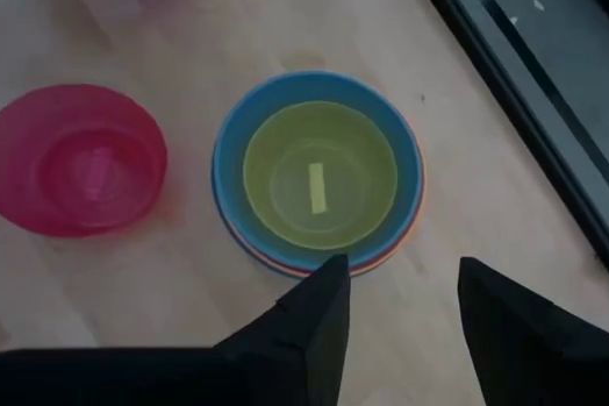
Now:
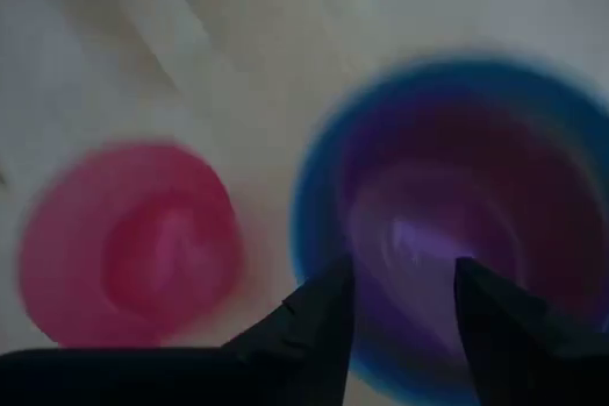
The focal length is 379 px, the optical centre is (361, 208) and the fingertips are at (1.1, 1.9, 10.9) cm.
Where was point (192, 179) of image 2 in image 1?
[126, 119]
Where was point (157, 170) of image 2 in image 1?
[95, 107]
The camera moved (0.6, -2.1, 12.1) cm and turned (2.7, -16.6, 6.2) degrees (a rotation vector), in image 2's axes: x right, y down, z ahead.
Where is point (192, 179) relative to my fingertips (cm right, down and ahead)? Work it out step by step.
Same point in image 1: (126, 119)
Lens distortion: small
With the camera's turn undone = (126, 119) rotated by (-2.7, 16.6, -6.2) degrees = (253, 164)
Parallax in x = 253 - 192 = 61 px
Pixels from centre = 253 - 361 = -108 px
Depth = (focal length * move right - pixels from centre * move ahead) / parallax = (379 * 0.6 - (-108) * 12.1) / 61 = (227.4 - (-1306.8)) / 61 = 1534.2 / 61 = 25.2 cm
Right of the camera = (x - centre x) * depth / focal length = (192 - 361) * 25.2 / 379 = -11.2 cm
Down from the camera = (y - centre y) * depth / focal length = (179 - 208) * 25.2 / 379 = -1.9 cm
Offset = (right, down, depth) - fingertips = (-11.2, -1.9, 25.2) - (1.1, 1.9, 10.9) = (-12.3, -3.8, 14.3) cm
If I closed now, would that point be between the fingertips? no
